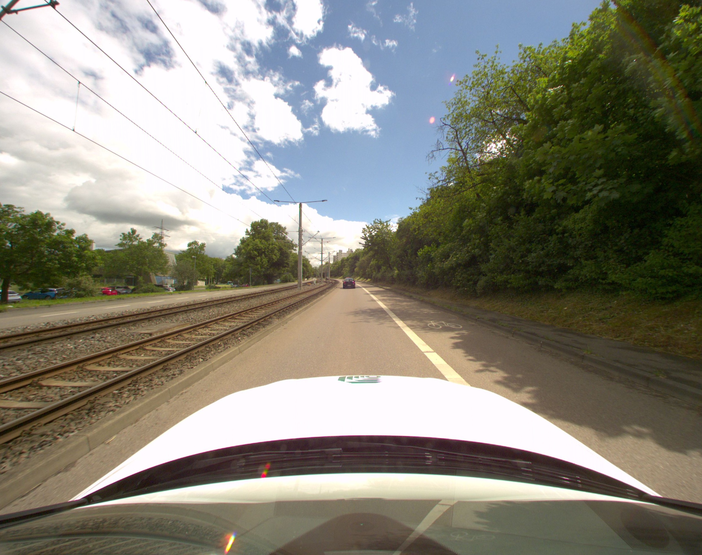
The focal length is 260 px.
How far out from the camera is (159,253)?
4559 centimetres

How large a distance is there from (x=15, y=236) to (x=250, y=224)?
3369 centimetres

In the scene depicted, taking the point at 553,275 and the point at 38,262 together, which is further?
the point at 38,262

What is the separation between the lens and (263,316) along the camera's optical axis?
11197mm

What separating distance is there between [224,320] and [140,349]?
399cm

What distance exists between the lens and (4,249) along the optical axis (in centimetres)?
1835

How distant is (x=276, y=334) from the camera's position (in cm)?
714

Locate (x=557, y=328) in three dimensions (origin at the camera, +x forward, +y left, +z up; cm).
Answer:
(671, -514, -133)

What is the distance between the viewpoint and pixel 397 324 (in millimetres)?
8563

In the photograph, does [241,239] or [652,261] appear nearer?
[652,261]

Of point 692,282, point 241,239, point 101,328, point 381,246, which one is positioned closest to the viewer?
point 692,282

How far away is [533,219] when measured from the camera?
1007cm

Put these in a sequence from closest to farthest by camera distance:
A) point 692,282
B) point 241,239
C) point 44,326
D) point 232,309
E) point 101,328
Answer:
point 692,282
point 101,328
point 44,326
point 232,309
point 241,239

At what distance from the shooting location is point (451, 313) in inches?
424

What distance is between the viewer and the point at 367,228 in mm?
43081

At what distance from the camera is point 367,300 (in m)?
17.7

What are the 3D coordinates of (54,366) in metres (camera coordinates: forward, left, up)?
(4.68, 5.36, -1.59)

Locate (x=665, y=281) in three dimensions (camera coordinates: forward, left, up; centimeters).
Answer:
(578, -680, -12)

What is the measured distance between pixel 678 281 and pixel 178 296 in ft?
98.1

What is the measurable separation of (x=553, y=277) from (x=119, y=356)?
12.2 m

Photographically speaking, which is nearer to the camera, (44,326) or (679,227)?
(679,227)

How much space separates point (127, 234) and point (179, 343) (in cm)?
5425

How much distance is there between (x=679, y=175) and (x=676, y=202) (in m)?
0.88
